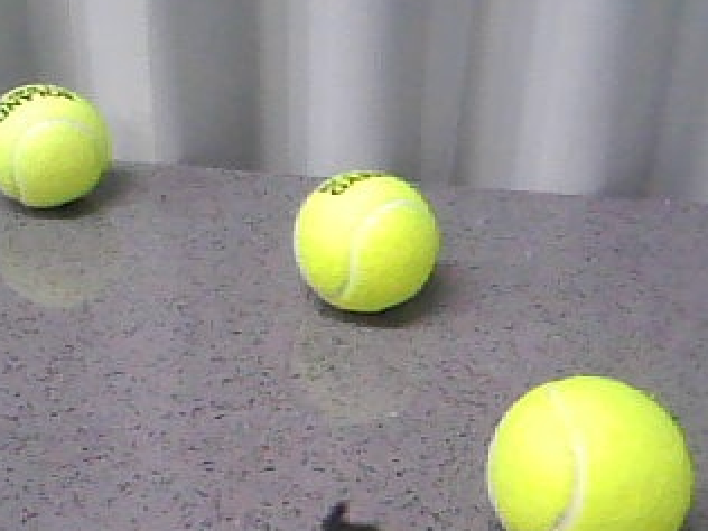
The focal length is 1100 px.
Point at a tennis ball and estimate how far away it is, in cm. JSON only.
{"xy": [590, 462], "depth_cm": 35.3}
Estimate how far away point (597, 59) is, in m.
0.618
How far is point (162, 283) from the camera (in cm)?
54.8
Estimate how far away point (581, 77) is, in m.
0.625
